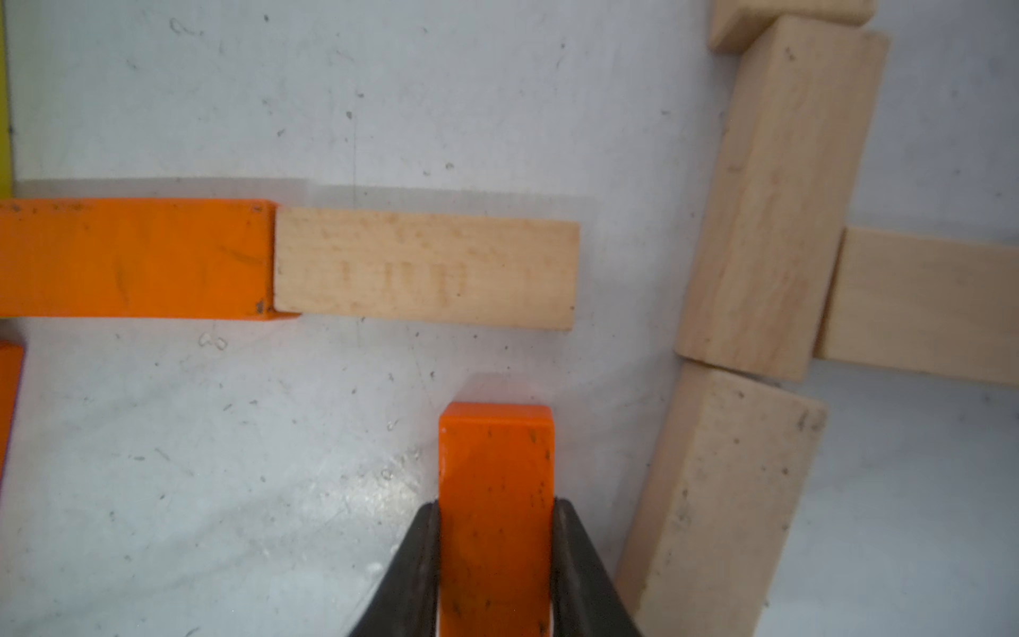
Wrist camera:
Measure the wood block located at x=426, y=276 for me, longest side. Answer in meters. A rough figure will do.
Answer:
0.08 meters
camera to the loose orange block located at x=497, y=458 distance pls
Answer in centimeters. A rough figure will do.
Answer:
9 centimeters
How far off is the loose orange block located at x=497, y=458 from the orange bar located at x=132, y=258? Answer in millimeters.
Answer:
105 millimeters
